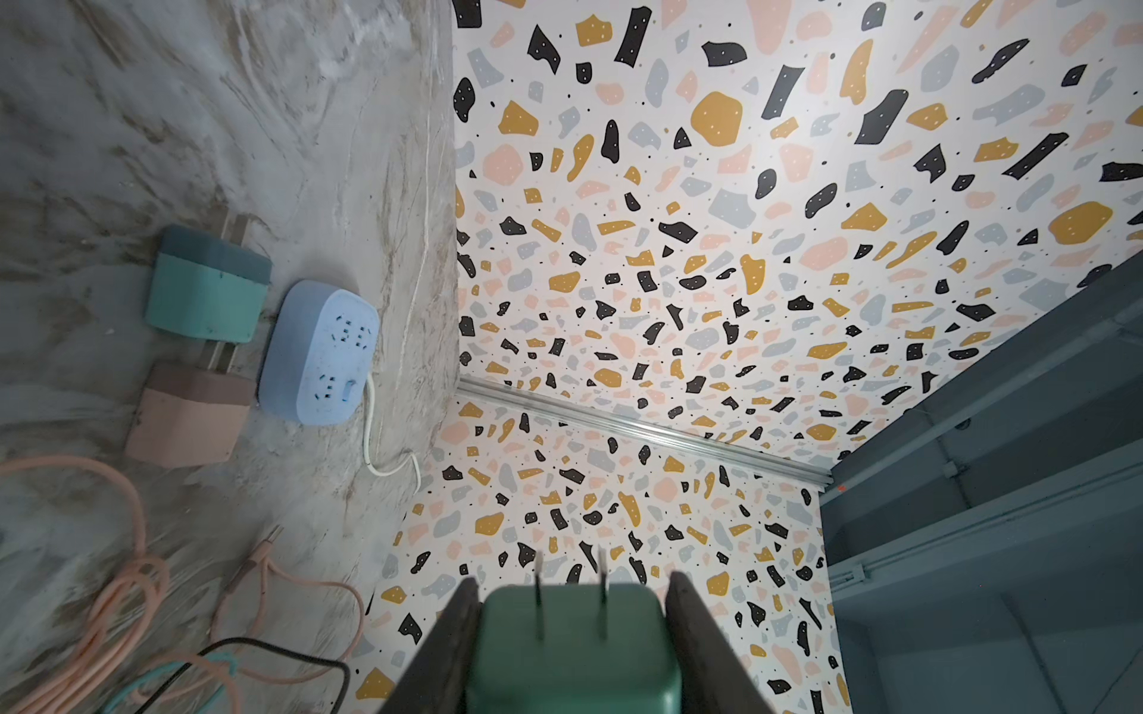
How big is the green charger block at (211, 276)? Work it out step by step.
True size: about 4.4 cm
Edges: (194, 337), (222, 240)
Size in the image = sqrt((222 - 194)^2 + (337 - 240)^2) = 101 px
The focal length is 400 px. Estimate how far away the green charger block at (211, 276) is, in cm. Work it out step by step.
Distance from the camera = focal length * true size / size in the image = 400 * 4.4 / 101 = 17.4 cm
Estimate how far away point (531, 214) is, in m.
0.636
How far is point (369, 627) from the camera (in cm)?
66.1
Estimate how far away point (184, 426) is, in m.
0.190
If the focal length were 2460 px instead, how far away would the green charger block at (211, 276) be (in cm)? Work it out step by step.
Distance from the camera = focal length * true size / size in the image = 2460 * 4.4 / 101 = 107.2 cm
